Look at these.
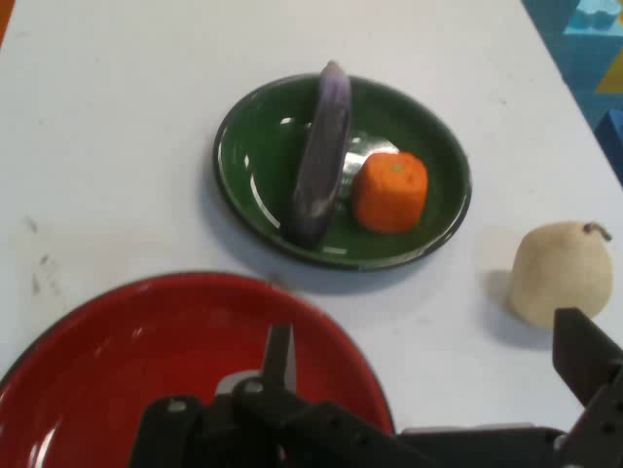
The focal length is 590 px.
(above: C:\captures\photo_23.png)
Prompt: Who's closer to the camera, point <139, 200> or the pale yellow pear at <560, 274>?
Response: pale yellow pear at <560, 274>

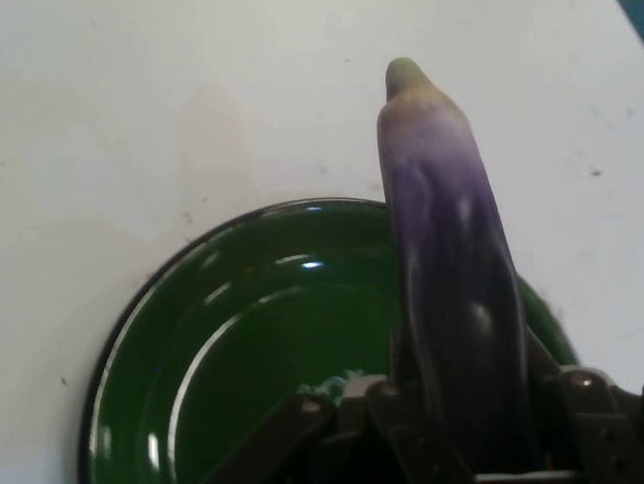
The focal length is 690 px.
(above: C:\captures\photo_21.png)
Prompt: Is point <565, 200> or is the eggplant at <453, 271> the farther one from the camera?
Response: point <565, 200>

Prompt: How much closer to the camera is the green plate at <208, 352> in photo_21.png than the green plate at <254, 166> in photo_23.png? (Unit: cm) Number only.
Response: 19.7

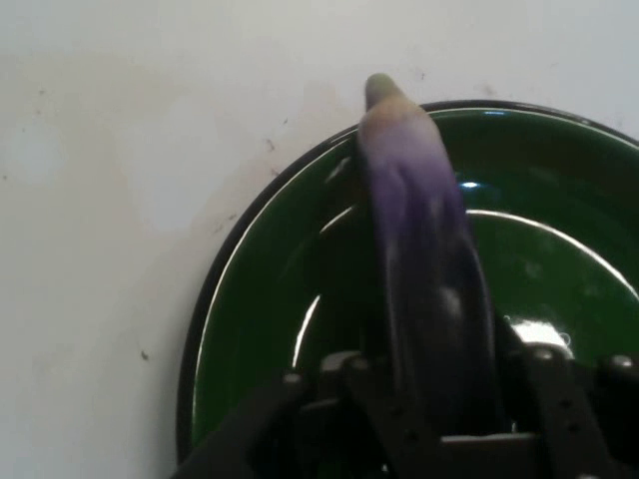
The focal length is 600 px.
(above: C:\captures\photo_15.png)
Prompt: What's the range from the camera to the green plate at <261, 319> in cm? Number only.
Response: 21.8

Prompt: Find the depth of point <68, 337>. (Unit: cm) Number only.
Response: 21.5

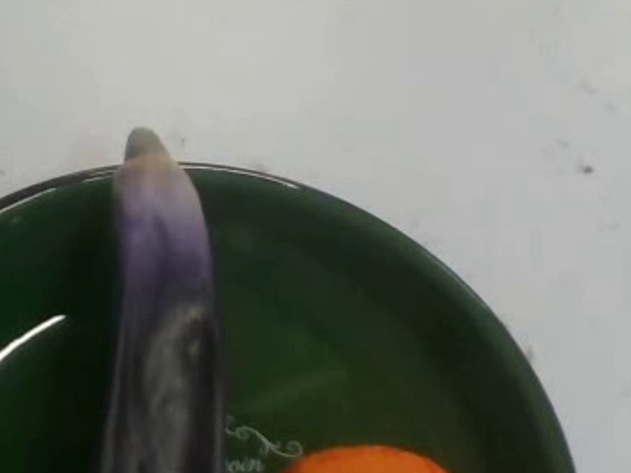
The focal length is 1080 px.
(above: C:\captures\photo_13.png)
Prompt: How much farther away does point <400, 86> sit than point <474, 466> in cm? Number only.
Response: 11.8

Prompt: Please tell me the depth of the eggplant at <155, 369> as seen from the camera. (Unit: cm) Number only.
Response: 29.8

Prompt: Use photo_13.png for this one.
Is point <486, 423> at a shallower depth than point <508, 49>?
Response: yes

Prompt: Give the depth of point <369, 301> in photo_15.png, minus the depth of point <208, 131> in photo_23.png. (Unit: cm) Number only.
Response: -31.4

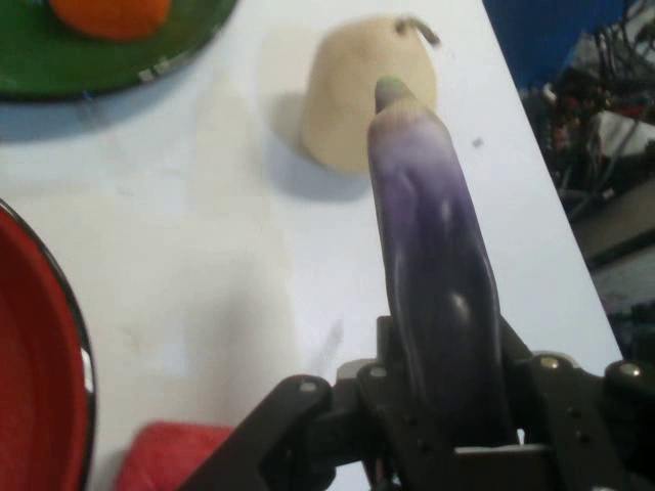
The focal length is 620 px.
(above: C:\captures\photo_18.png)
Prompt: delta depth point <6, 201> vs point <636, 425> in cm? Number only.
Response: 15.3

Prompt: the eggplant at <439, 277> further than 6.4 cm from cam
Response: yes

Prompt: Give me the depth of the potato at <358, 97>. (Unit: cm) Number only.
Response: 29.1

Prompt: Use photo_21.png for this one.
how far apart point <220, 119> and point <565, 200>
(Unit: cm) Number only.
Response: 20.9

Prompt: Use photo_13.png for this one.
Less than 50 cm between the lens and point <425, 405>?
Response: yes

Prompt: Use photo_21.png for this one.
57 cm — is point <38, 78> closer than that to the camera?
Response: yes

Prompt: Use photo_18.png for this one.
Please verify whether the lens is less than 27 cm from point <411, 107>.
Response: yes

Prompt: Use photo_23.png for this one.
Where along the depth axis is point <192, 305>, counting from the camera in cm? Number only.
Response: 41.9

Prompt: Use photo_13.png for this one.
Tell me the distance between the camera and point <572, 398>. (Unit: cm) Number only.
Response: 39.3

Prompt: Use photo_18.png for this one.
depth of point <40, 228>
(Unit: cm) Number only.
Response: 28.8

